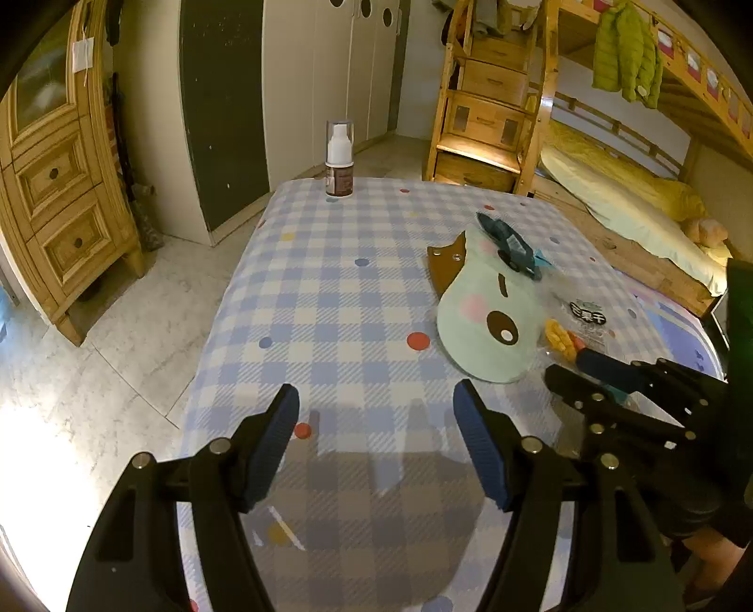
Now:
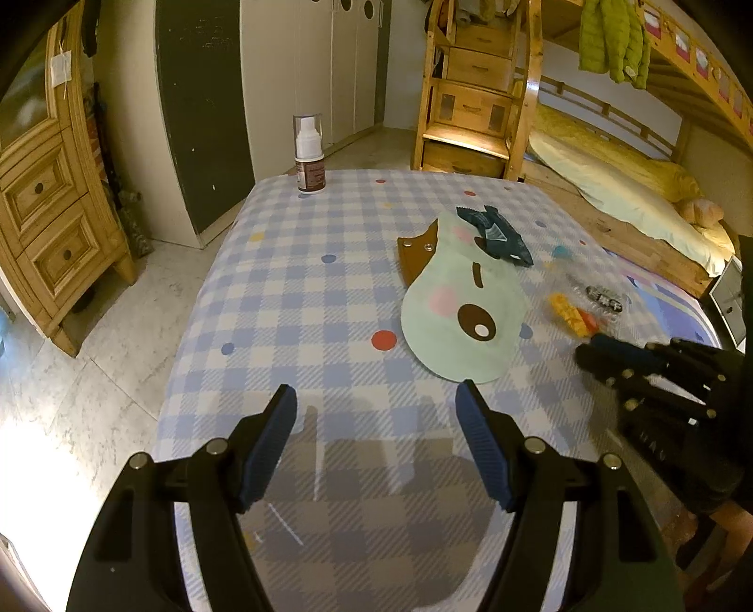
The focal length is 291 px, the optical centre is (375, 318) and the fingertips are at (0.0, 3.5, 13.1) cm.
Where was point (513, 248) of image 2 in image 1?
[529, 261]
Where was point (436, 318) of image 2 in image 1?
[468, 323]
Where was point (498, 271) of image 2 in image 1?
[519, 282]
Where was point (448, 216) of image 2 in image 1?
[473, 229]
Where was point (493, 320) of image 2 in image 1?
[516, 327]
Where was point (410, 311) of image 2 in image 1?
[445, 315]
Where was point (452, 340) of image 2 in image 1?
[482, 343]
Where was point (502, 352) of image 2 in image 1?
[523, 356]
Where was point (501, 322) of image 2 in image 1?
[522, 328]
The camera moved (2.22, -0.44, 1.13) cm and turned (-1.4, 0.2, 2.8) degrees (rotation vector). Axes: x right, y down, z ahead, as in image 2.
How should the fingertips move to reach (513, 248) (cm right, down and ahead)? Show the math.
Same point in image 1: (529, 261)
Lens distortion: too large to triangulate
Depth ≈ 22.3 cm
Right of the camera ≈ 11.7 cm
Down from the camera ≈ -6.0 cm
Offset = (right, down, depth) - fingertips = (11.7, -6.0, 22.3) - (0.0, 3.5, 13.1) = (11.7, -9.5, 9.2) cm
Is that point where the fingertips would close? no
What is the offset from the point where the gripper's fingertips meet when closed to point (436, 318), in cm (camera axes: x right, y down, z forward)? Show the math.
Same point in image 1: (468, 323)
Lens distortion: too large to triangulate
Depth ≈ 16.6 cm
Right of the camera = (x - centre x) * depth / focal length = (436 - 375) * 16.6 / 291 = 3.5 cm
Down from the camera = (y - centre y) * depth / focal length = (318 - 318) * 16.6 / 291 = 0.0 cm
Offset = (right, down, depth) - fingertips = (3.5, 0.0, 16.6) - (0.0, 3.5, 13.1) = (3.5, -3.5, 3.5) cm
Is that point where the fingertips would close? no
